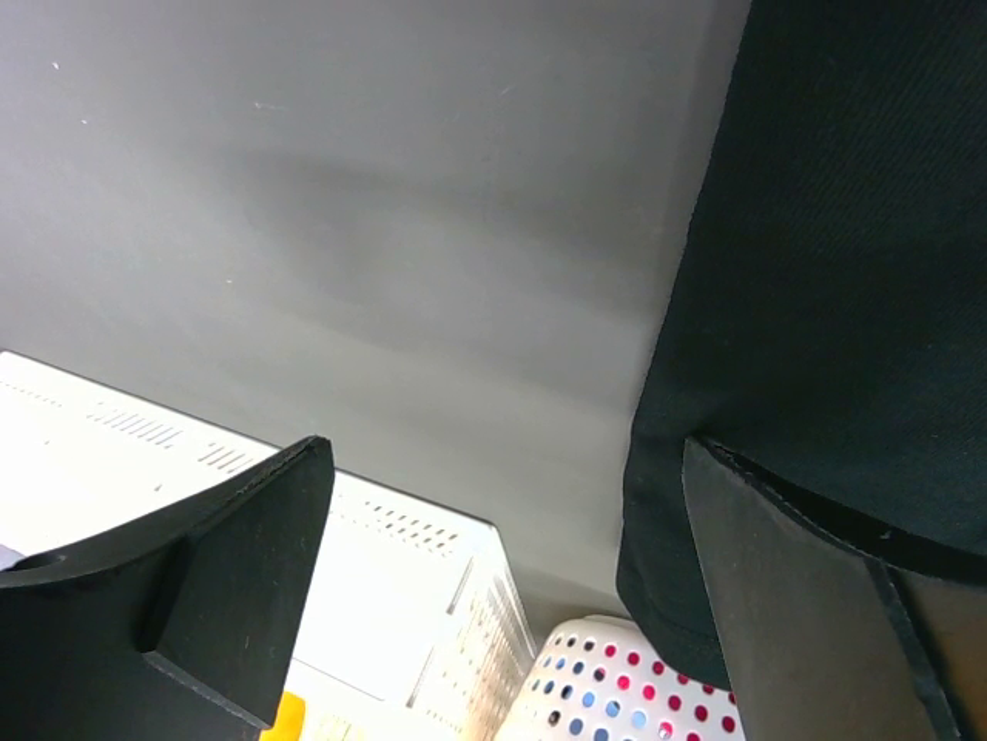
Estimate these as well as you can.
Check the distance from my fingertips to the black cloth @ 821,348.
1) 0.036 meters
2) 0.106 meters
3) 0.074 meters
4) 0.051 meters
3)
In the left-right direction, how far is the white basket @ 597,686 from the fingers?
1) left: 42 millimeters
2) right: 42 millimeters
2)
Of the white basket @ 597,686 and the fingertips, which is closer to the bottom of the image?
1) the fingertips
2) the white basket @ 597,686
2)
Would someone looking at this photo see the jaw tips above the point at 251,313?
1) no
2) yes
1)
